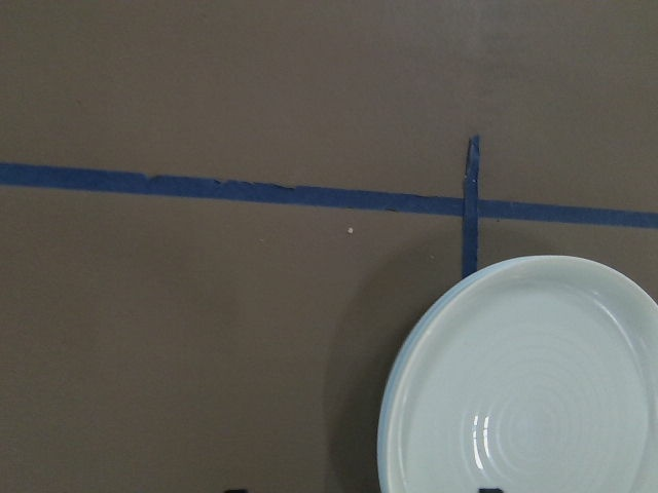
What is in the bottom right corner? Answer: A pale, round dish.
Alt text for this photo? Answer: A pale round dish sits on a brown surface marked with crossing strips of blue tape.
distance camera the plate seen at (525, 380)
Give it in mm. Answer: 266 millimetres.
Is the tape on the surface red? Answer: No, it's blue.
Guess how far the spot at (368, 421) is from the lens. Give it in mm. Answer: 249 millimetres.
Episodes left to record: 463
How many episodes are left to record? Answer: 463 episodes
